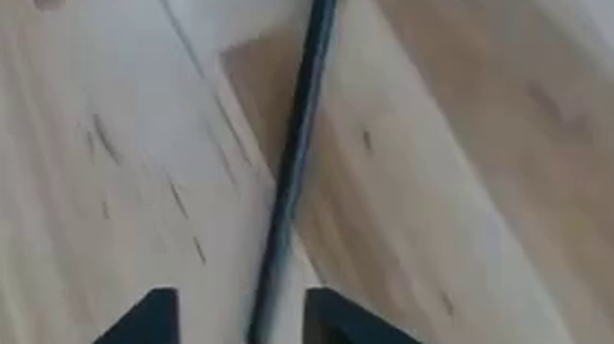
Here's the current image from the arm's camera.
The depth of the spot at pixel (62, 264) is 17.2 cm.
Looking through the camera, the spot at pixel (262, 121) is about 18.3 cm away.
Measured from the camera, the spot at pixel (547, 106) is 18.0 cm away.
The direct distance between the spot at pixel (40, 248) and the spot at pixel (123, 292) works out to 2.6 cm.
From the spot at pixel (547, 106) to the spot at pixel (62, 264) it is 12.4 cm.
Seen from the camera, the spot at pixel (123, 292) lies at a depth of 16.8 cm.
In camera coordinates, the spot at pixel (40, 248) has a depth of 17.4 cm.
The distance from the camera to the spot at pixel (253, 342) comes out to 16.2 cm.
